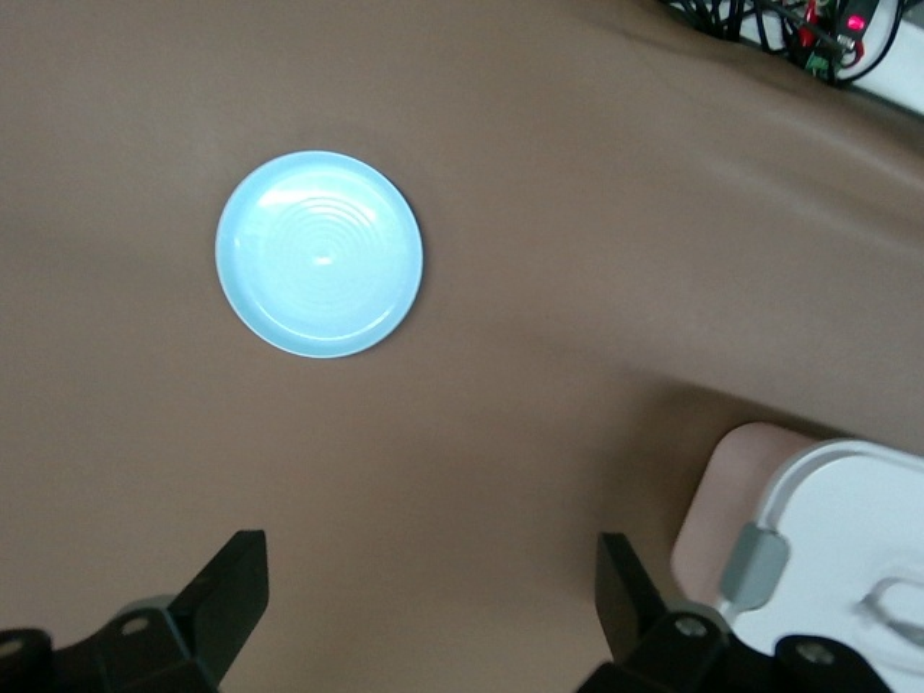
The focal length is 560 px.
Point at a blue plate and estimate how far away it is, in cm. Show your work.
Location: (319, 256)
Edge pixels: (215, 254), (423, 254)
Apparent size = 423 - 215 = 208 px
True size ≈ 18.7 cm
Depth = focal length × true size / apparent size = 560 × 18.7 / 208 = 50.3 cm
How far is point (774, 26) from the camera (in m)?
0.51
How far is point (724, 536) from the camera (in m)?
0.49
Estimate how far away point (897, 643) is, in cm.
44.8
